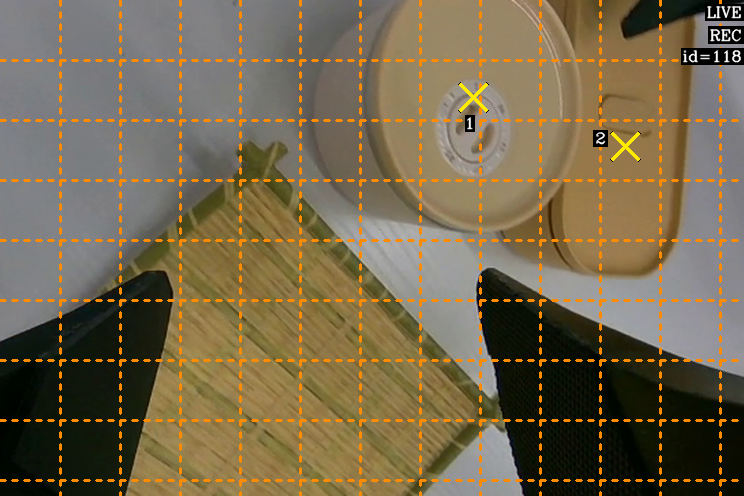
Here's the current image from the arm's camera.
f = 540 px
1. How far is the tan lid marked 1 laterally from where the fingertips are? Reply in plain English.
Probably 67 mm right.
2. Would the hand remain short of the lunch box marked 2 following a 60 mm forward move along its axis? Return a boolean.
True
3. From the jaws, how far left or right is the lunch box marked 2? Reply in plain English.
176 mm right.
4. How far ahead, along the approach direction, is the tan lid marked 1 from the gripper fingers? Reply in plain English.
109 mm more.
